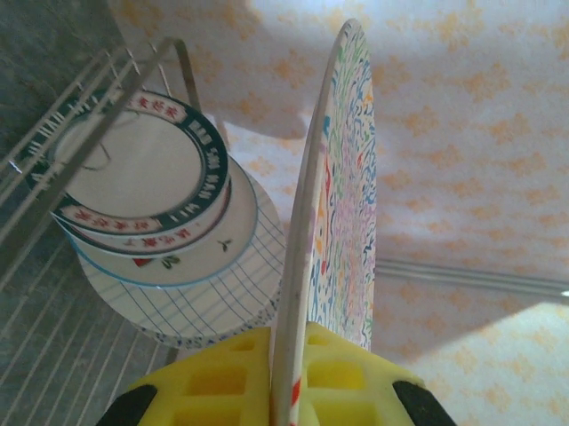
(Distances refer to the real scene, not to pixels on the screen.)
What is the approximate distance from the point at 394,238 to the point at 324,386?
0.775 meters

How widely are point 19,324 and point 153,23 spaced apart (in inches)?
14.55

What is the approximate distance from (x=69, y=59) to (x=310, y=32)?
0.875 feet

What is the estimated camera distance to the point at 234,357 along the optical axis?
73mm

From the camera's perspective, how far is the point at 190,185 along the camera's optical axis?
341 millimetres

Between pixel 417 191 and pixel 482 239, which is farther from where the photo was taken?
pixel 482 239

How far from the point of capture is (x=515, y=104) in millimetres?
451

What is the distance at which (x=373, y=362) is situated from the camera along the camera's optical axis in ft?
0.229

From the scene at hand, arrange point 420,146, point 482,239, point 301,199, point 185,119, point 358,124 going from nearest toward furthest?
point 301,199, point 358,124, point 185,119, point 420,146, point 482,239

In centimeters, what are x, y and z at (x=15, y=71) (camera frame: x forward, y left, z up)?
(30.3, 23.2, 12.5)

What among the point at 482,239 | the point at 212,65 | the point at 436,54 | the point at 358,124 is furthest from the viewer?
the point at 482,239

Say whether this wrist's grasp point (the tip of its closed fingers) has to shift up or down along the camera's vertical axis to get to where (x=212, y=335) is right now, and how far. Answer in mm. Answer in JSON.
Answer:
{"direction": "down", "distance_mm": 96}

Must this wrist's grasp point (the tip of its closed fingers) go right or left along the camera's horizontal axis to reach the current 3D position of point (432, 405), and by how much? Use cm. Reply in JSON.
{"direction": "right", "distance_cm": 2.3}

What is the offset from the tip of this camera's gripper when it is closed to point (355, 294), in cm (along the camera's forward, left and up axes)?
(12.7, -4.6, -1.6)

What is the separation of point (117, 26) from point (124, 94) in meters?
0.212

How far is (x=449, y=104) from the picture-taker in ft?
1.537

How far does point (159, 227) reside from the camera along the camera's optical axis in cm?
30.2

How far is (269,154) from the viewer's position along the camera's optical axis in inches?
24.41

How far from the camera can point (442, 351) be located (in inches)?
32.08

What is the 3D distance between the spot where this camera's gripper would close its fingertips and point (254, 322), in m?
0.369

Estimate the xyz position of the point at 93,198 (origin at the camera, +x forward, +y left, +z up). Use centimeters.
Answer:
(30.0, 16.1, 1.3)

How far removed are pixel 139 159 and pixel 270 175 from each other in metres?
0.352

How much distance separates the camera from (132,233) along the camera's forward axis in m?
0.292

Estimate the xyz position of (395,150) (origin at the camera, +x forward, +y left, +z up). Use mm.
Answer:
(561, -185, 102)

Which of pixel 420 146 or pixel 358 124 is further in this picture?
pixel 420 146

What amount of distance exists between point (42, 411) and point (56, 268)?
0.160 metres
